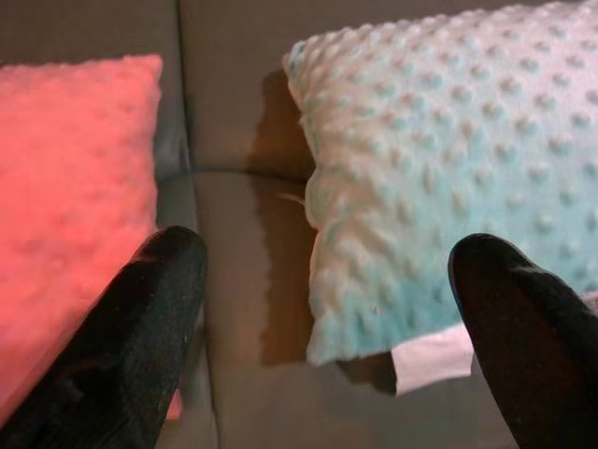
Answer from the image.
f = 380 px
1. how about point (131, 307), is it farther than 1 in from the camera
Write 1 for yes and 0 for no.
1
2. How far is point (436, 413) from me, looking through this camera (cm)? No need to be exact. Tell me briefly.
The distance from the camera to point (436, 413) is 26 cm.
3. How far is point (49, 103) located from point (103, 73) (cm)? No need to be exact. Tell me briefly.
The 3D distance between point (49, 103) and point (103, 73) comes to 4 cm.
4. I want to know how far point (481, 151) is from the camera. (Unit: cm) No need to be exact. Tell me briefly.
Looking through the camera, point (481, 151) is about 20 cm away.
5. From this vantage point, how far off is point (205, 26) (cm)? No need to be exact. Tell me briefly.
From where the picture was taken, point (205, 26) is about 38 cm away.
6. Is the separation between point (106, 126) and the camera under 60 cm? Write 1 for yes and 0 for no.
1
